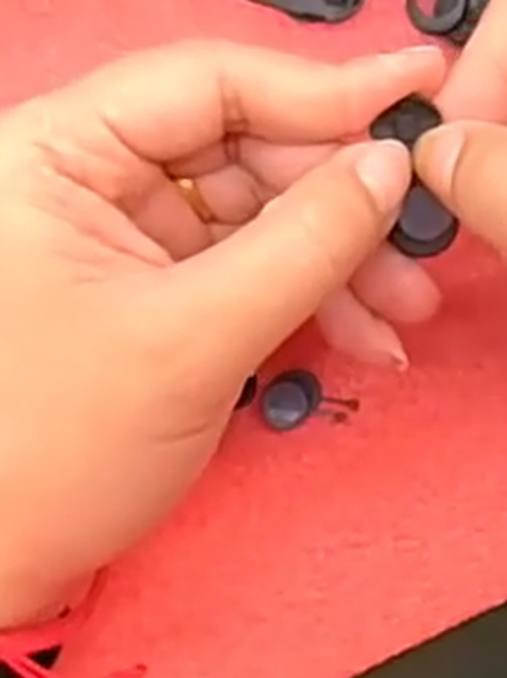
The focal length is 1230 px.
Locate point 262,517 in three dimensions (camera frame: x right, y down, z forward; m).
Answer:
(0.003, 0.041, 0.293)

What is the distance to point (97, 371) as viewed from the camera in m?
0.21

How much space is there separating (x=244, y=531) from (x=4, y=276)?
105 mm

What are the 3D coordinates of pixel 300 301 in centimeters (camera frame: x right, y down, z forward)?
(0.8, -0.6, 21.0)

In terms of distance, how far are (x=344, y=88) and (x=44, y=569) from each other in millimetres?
99

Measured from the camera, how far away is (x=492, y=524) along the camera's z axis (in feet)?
0.93

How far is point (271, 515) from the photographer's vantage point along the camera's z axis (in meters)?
0.29

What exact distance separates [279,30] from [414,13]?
31 millimetres

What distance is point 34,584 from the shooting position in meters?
0.23

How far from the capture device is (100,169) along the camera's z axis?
219 millimetres

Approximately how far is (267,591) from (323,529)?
19 millimetres

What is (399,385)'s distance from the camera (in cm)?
28.4

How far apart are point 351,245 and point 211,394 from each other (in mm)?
35

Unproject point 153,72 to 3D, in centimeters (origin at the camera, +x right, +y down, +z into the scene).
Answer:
(-1.8, -4.7, 21.8)

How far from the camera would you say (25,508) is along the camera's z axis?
0.716 ft

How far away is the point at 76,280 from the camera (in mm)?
213

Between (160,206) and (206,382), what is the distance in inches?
1.99

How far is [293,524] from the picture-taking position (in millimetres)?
292
